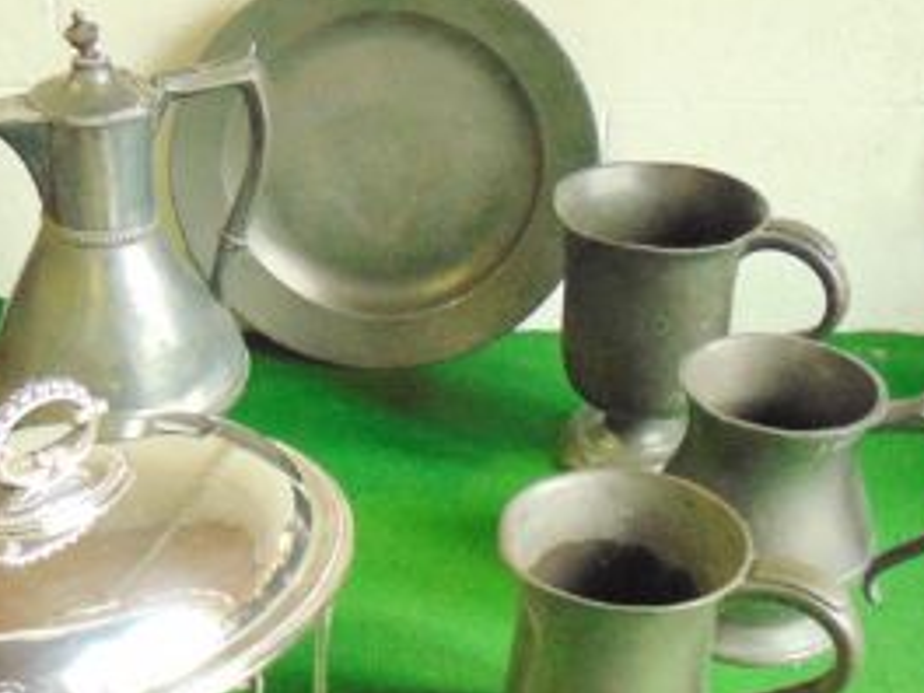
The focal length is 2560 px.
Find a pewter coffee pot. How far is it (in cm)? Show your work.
Position in the image: (117, 243)
Edge pixels: (92, 22), (127, 418)
Size in pixels = √((127 − 92)² + (418 − 22)²) = 398 px
True size ≈ 20.3 cm
Depth = focal length × true size / size in pixels = 2560 × 20.3 / 398 = 130.6 cm
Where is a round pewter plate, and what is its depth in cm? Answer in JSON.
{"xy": [390, 162], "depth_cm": 150.0}
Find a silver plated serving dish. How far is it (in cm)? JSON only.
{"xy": [47, 617], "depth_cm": 110.5}
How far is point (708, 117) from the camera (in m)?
1.512
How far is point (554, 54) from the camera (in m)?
1.451
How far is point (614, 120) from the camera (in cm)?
151.2
